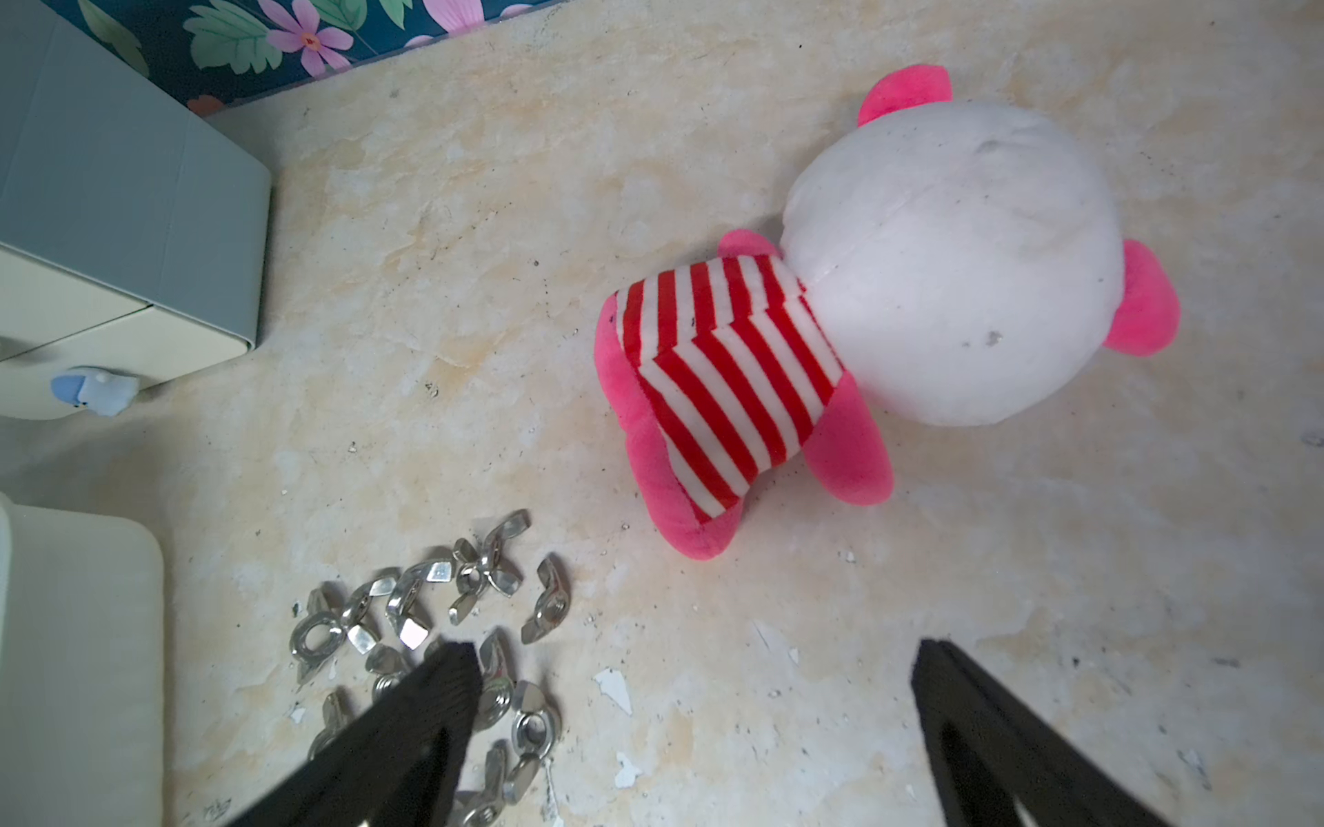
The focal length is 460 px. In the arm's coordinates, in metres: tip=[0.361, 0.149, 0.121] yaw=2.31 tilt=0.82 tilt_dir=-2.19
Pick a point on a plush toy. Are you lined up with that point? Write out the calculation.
Plush toy: at (954, 277)
Spot straight below the gripper: (735, 622)
Gap right in the image ≈ 0.076 m
Gap up in the image ≈ 0.096 m
Image right, in the arm's axes = (cos(yaw), sin(yaw)) = (cos(2.31), sin(2.31)) = (-0.674, 0.739)
Image up, in the arm's axes = (-sin(yaw), cos(yaw)) = (-0.739, -0.674)
Move = gap right * image right + gap up * image up = 0.076 * (-0.674, 0.739) + 0.096 * (-0.739, -0.674) = (-0.122, -0.009) m
Goal = tip + move = (0.361, 0.149) + (-0.122, -0.009) = (0.239, 0.140) m
Distance to move = sqrt((-0.122)^2 + (-0.009)^2) = 0.122 m
Lined up (within 0.02 m)? 0.122 >= 0.02, so no
